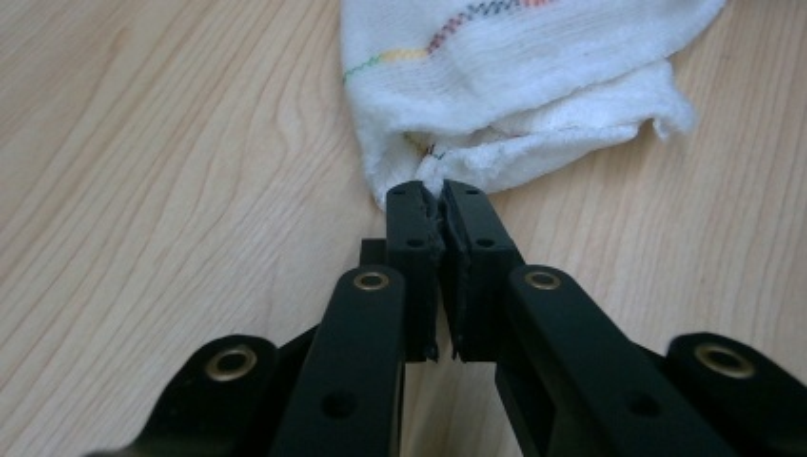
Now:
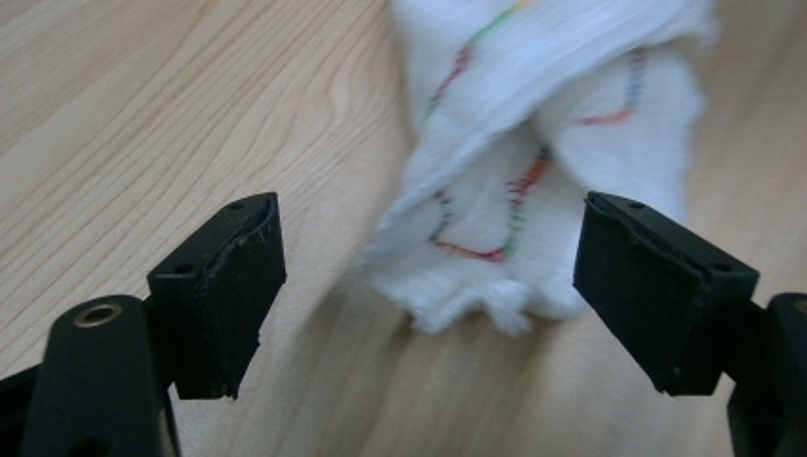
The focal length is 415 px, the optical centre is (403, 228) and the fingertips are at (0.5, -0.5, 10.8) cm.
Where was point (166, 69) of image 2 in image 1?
[83, 124]
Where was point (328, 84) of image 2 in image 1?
[274, 113]
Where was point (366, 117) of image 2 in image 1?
[323, 143]
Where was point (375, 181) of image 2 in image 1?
[348, 215]
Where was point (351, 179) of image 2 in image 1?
[320, 219]
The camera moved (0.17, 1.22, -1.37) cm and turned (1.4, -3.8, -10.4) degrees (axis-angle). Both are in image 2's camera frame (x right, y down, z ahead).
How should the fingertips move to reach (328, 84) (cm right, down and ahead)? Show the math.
In image 1: (274, 113)
Lens distortion: small
Without the rotation = (274, 113) rotated by (-1.4, 3.8, 10.4) degrees = (326, 107)
Shift in y = 107 - 84 = 23 px
Pixels from centre = 107 - 228 = -121 px
Depth = (focal length × move down - pixels from centre × move ahead) / shift = (415 × 1.22 - (-121) × (-1.37)) / 23 = (506.3 - 165.77) / 23 = 340.53 / 23 = 14.8 cm
Right of the camera = (x - centre x) × depth / focal length = (328 - 403) × 14.8 / 415 = -2.7 cm
Down from the camera = (y - centre y) × depth / focal length = (84 - 228) × 14.8 / 415 = -5.1 cm
Offset = (right, down, depth) - fingertips = (-2.7, -5.1, 14.8) - (0.5, -0.5, 10.8) = (-3.2, -4.6, 4.0) cm
Between the fingers? no
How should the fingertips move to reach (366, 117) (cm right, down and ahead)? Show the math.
In image 1: (323, 143)
Lens distortion: small
Without the rotation = (323, 143) rotated by (-1.4, 3.8, 10.4) degrees = (367, 144)
Shift in y = 144 - 117 = 27 px
Pixels from centre = 144 - 228 = -84 px
Depth = (focal length × move down - pixels from centre × move ahead) / shift = (415 × 1.22 - (-84) × (-1.37)) / 27 = (506.3 - 115.08) / 27 = 391.22 / 27 = 14.5 cm
Right of the camera = (x - centre x) × depth / focal length = (366 - 403) × 14.5 / 415 = -1.3 cm
Down from the camera = (y - centre y) × depth / focal length = (117 - 228) × 14.5 / 415 = -3.9 cm
Offset = (right, down, depth) - fingertips = (-1.3, -3.9, 14.5) - (0.5, -0.5, 10.8) = (-1.8, -3.4, 3.7) cm
Between the fingers? no
